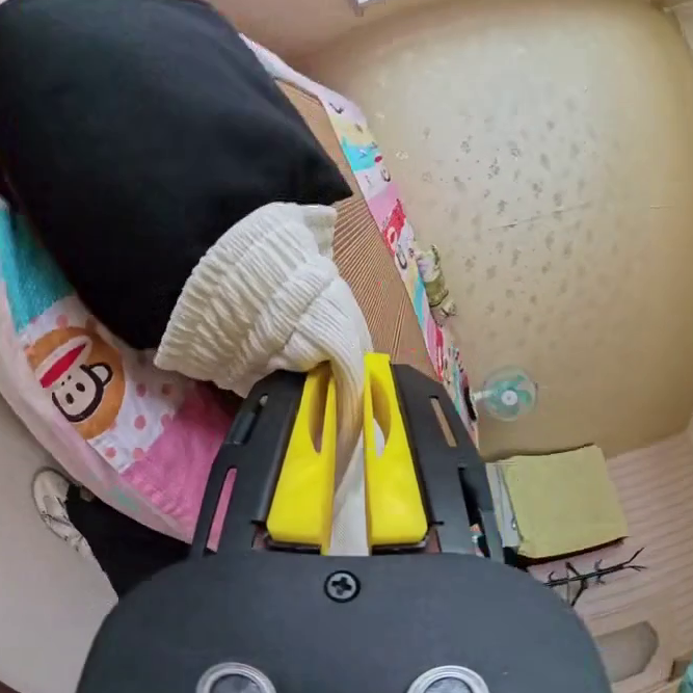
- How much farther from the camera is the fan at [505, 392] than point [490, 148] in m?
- 0.52 m
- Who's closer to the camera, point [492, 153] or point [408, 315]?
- point [408, 315]
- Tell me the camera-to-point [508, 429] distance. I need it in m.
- 2.43 m
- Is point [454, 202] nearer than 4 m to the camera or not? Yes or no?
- yes
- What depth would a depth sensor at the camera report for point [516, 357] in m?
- 2.05 m
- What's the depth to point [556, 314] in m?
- 1.78 m
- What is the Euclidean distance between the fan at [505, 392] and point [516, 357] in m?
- 0.35 m
